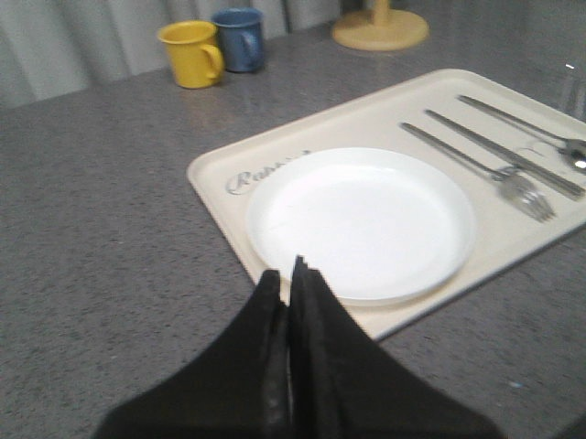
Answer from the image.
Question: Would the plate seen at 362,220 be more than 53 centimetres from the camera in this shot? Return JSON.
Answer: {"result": false}

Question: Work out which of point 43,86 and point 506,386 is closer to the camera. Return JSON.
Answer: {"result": "point 506,386"}

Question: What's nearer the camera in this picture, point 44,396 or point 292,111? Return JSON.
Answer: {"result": "point 44,396"}

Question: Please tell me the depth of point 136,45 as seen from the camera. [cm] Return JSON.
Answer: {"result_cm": 66.3}

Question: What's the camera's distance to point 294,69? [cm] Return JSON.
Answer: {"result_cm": 65.1}

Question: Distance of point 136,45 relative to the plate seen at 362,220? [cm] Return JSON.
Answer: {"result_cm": 46.9}

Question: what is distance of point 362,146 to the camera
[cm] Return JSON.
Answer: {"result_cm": 47.9}

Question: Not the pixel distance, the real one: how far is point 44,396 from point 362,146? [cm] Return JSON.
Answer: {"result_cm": 35.2}

